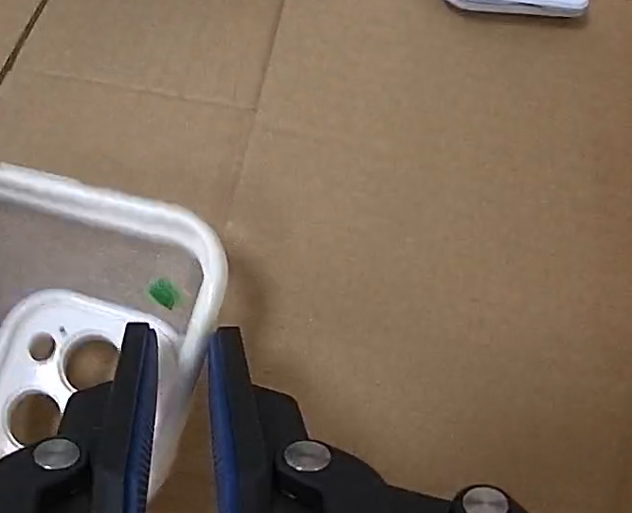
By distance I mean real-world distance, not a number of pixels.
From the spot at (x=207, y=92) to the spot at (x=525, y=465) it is 0.148 meters.
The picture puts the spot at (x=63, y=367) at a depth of 0.137 meters.
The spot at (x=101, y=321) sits 0.139 meters from the camera.
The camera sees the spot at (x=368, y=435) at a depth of 0.150 meters.
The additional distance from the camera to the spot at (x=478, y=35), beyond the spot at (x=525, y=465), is 0.043 meters.
